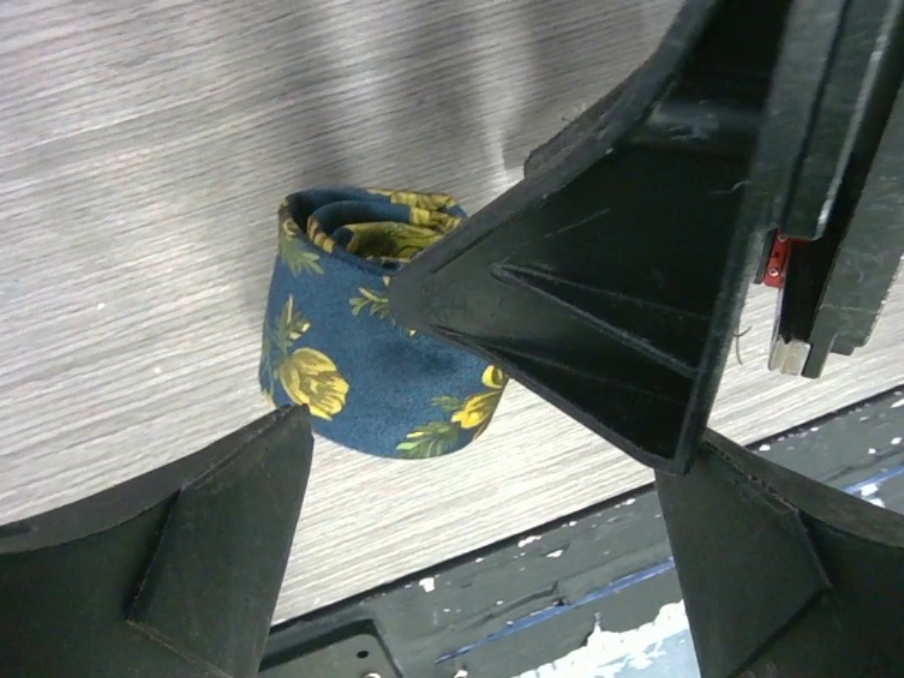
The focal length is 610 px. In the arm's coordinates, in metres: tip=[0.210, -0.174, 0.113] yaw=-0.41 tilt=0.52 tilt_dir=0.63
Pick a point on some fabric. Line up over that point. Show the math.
Fabric: at (399, 394)
Spot straight below the gripper: (410, 283)
Error right in the image ≈ -0.015 m
Error up in the image ≈ -0.009 m
Image right, in the arm's axes = (cos(yaw), sin(yaw)) = (cos(-0.41), sin(-0.41)) = (0.917, -0.399)
Image up, in the arm's axes = (-sin(yaw), cos(yaw)) = (0.399, 0.917)
Move = error right × image right + error up × image up = -0.015 × (0.917, -0.399) + (-0.009) × (0.399, 0.917) = (-0.017, -0.002) m
Goal = tip + move = (0.210, -0.174) + (-0.017, -0.002) = (0.193, -0.176) m
Length of the move = √((-0.017)² + (-0.002)²) = 0.017 m
Lined up before the move (within 0.02 m)? 0.017 < 0.02, so yes
